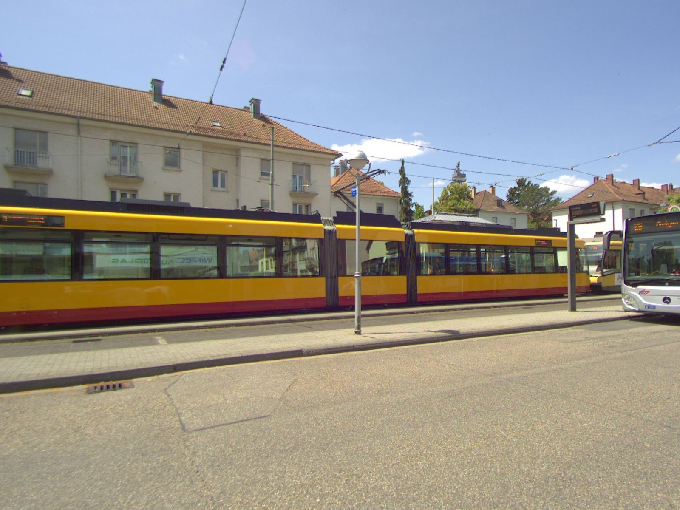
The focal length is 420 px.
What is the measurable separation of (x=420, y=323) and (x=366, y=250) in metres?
8.60

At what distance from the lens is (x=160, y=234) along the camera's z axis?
1382 centimetres

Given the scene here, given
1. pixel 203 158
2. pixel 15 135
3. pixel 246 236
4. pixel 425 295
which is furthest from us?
pixel 203 158

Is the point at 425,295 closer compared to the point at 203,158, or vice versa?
the point at 425,295

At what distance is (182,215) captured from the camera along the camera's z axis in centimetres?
1206

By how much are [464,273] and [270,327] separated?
9904 millimetres

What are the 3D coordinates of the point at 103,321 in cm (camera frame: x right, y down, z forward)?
(-664, 180, 1198)

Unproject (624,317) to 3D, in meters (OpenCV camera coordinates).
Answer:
(7.96, 1.68, 11.40)

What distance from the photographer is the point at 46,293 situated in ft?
34.2

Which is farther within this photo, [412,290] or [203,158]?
[203,158]

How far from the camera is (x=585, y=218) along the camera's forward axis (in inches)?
509

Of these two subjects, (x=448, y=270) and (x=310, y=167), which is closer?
(x=448, y=270)

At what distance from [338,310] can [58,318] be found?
7263 millimetres

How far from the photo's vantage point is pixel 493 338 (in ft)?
27.4

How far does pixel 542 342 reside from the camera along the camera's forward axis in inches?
305

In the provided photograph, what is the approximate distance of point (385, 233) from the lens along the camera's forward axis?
1544 centimetres

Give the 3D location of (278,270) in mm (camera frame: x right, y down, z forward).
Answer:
(-1952, 479, 13333)

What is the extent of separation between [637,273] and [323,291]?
9.34 metres

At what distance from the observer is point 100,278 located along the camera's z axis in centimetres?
1098

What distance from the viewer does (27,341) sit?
8692mm

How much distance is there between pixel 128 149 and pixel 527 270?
964 inches

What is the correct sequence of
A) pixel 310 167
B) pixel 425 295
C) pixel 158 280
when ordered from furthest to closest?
pixel 310 167
pixel 425 295
pixel 158 280

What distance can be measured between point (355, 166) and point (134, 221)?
6421 millimetres
